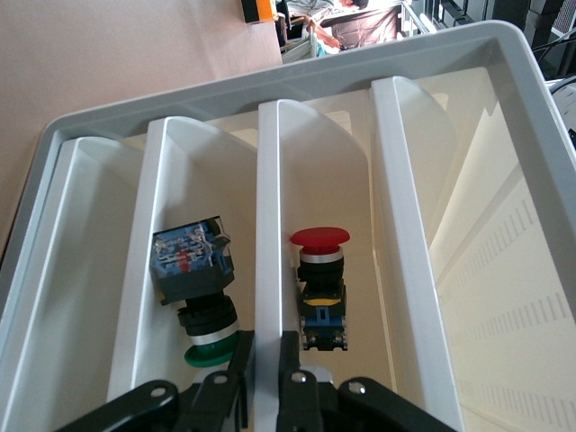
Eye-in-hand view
**Which one is more distant from the lens: the spot at (x=234, y=192) or the button at (x=321, y=283)? It may not be in the frame, in which case answer 'skip'.**
The spot at (x=234, y=192)

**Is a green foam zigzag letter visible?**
No

**i need the depth for the white divider at (x=270, y=270)
No need to be exact. It may not be in the frame, in which case answer 'skip'.**
6 inches

**Checking: how far is the spot at (x=486, y=81) from the spot at (x=163, y=264)? No need to be exact.**
8 inches

